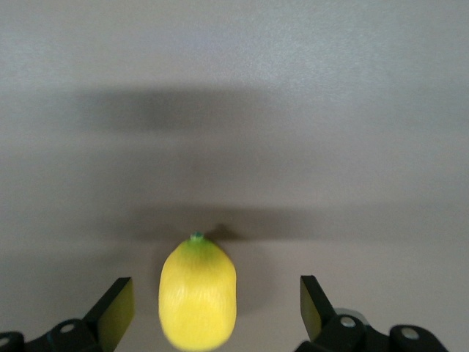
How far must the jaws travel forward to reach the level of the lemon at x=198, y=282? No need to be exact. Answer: The along-axis distance from the fingertips to the lemon at x=198, y=282 works out to 3 centimetres.
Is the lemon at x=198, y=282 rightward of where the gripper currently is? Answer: no
